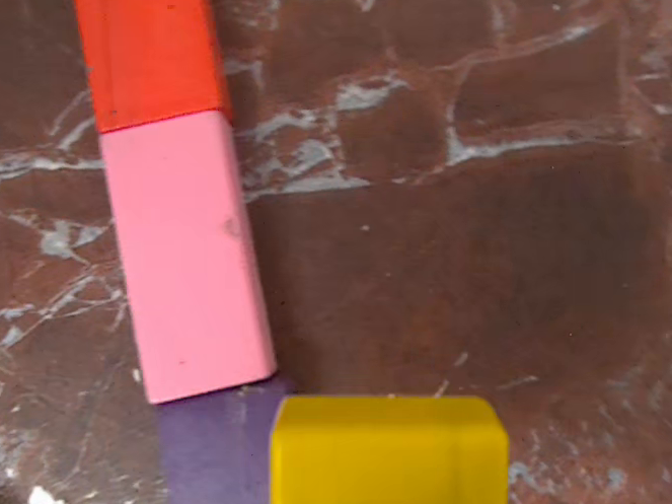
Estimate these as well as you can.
Question: Give me the depth of the point at (226,113). Give it in cm. Number only.
Answer: 16.8

Question: Give me the depth of the point at (82,265). Give it in cm. Number only.
Answer: 17.9

Question: Give me the depth of the point at (322,465). Give it in cm. Number only.
Answer: 8.4

Question: Give me the depth of the point at (317,188). Give it in cm. Number only.
Answer: 17.6

